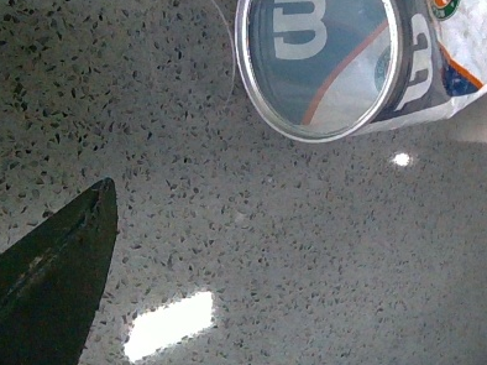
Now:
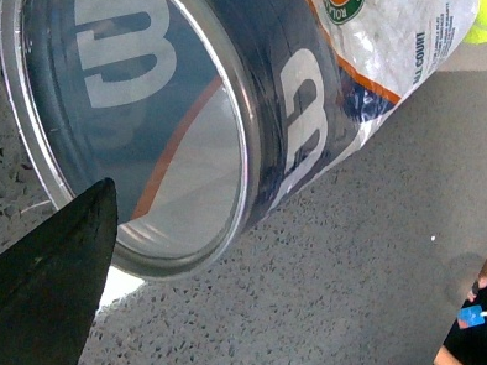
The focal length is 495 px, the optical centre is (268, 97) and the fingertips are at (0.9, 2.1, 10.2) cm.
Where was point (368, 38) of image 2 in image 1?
[460, 35]
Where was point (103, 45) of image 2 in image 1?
[287, 18]
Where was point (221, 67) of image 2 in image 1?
[386, 11]
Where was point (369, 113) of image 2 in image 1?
[458, 90]
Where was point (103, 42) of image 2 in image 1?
[287, 17]
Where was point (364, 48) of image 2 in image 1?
[456, 41]
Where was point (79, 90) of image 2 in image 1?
[270, 45]
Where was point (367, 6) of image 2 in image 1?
[459, 12]
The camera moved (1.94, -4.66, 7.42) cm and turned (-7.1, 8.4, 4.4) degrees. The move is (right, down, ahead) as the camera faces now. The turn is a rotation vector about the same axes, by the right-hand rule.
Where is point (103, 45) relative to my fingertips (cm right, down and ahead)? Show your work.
In image 1: (287, 18)
Lens distortion: small
With the camera's turn undone = (287, 18) rotated by (7.1, -8.4, -4.4) degrees = (205, -46)
Parallax in x = 205 − 103 = 102 px
Pixels from centre = 205 − 268 = -63 px
Depth = (focal length × move right − pixels from centre × move ahead) / parallax = (495 × 1.94 − (-63) × 7.42) / 102 = (960.3 − (-467.46)) / 102 = 1427.76 / 102 = 14.0 cm
Right of the camera = (x − centre x) × depth / focal length = (103 − 268) × 14.0 / 495 = -4.7 cm
Down from the camera = (y − centre y) × depth / focal length = (45 − 97) × 14.0 / 495 = -1.5 cm
Offset = (right, down, depth) − fingertips = (-4.7, -1.5, 14.0) − (0.9, 2.1, 10.2) = (-5.6, -3.6, 3.8) cm
Between the fingers? no
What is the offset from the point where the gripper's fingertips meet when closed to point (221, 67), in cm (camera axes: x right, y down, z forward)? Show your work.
In image 1: (386, 11)
Lens distortion: small
With the camera's turn undone = (386, 11) rotated by (7.1, -8.4, -4.4) degrees = (304, -57)
Parallax in y = -57 − 67 = -124 px
Pixels from centre = -57 − 97 = -154 px
Depth = (focal length × move down − pixels from centre × move ahead) / parallax = (495 × (-4.66) − (-154) × 7.42) / (-124) = (-2306.7 − (-1142.68)) / (-124) = -1164.02 / (-124) = 9.4 cm
Right of the camera = (x − centre x) × depth / focal length = (221 − 268) × 9.4 / 495 = -0.9 cm
Down from the camera = (y − centre y) × depth / focal length = (67 − 97) × 9.4 / 495 = -0.6 cm
Offset = (right, down, depth) − fingertips = (-0.9, -0.6, 9.4) − (0.9, 2.1, 10.2) = (-1.8, -2.7, -0.8) cm
Between the fingers? no
